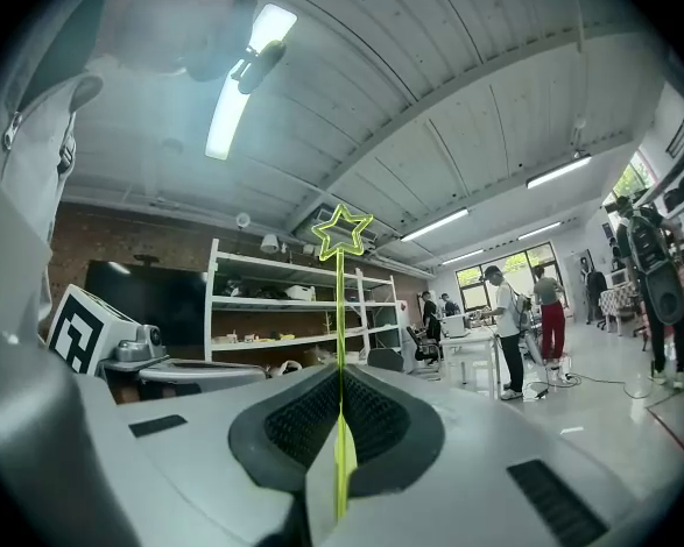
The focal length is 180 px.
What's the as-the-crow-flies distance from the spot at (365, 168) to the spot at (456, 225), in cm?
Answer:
284.9 centimetres
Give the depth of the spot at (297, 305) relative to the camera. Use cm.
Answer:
220.0 centimetres
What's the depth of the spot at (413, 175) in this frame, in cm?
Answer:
225.6 centimetres
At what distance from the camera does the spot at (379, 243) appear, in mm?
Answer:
4041 millimetres
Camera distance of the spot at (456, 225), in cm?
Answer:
365.7 centimetres
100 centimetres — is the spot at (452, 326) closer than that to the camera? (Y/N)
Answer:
N
